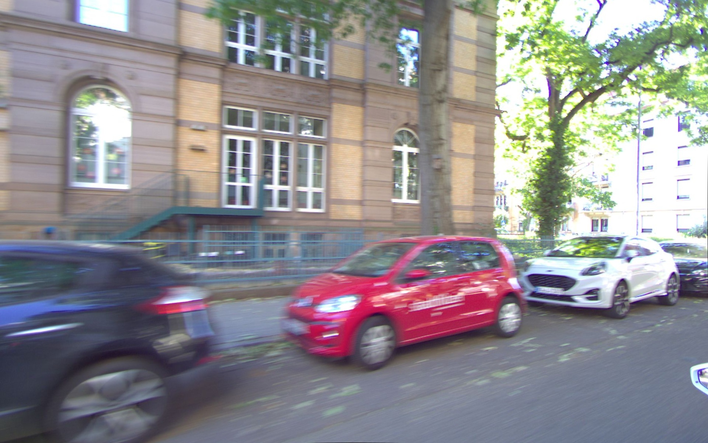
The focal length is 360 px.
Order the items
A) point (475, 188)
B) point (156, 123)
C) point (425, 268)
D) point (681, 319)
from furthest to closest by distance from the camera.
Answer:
1. point (475, 188)
2. point (156, 123)
3. point (681, 319)
4. point (425, 268)

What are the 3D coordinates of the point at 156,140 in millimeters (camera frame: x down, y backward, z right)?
(-2464, -11188, -6166)

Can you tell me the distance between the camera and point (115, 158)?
11.2 meters

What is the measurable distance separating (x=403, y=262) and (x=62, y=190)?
10990 mm

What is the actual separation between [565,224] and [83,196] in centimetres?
5177

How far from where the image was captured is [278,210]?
42.9 ft

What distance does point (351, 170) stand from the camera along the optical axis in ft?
46.0

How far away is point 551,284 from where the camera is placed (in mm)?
6876

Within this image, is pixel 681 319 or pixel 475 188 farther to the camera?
pixel 475 188

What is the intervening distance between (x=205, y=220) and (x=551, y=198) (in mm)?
15386

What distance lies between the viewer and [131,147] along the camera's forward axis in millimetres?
10968

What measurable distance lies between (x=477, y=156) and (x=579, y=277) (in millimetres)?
10664

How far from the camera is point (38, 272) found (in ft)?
8.36

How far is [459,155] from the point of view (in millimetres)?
16059

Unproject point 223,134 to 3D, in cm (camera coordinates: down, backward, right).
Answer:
(-296, -1256, -460)

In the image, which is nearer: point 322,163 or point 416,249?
point 416,249

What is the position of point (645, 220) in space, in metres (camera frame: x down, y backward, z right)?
(-0.40, -39.64, 31.48)

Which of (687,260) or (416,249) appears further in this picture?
(687,260)

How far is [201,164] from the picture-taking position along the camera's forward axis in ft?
39.2

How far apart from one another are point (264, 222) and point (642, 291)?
35.0 ft

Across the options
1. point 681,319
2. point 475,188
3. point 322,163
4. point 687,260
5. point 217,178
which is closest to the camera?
point 681,319

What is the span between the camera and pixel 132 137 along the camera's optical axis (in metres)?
10.9

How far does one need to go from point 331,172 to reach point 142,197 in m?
6.27
